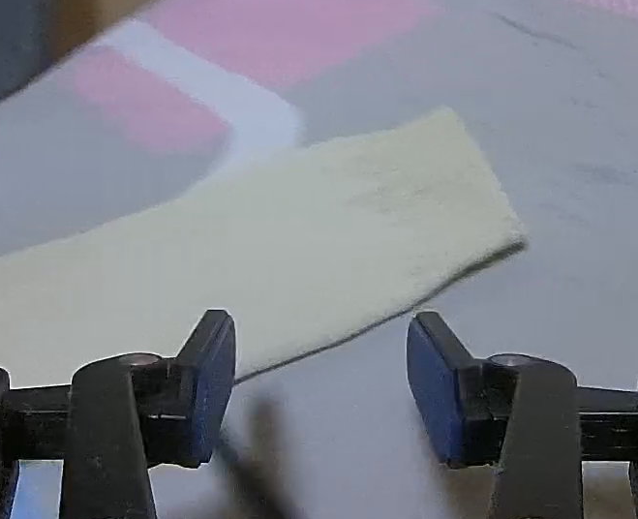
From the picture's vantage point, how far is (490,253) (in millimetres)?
172

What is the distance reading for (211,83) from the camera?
291 millimetres

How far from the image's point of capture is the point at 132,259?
0.228 m

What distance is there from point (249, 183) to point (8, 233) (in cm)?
11.0

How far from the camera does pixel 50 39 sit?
1.013 m

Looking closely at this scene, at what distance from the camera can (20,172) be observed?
0.305 m

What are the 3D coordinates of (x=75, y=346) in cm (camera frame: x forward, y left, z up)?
(20.8, 7.3, -2.7)

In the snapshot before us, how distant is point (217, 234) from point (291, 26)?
4.83 inches

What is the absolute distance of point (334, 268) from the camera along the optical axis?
19.1 centimetres

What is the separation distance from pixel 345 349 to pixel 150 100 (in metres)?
0.179

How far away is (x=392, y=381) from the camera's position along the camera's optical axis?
15.8 centimetres

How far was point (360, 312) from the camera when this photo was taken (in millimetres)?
177

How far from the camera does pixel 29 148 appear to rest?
31.8 cm

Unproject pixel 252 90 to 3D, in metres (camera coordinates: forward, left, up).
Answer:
(0.274, 0.026, 0.065)

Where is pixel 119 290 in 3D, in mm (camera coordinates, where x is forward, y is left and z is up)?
(219, 62, -11)

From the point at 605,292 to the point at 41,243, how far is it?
19.6 cm
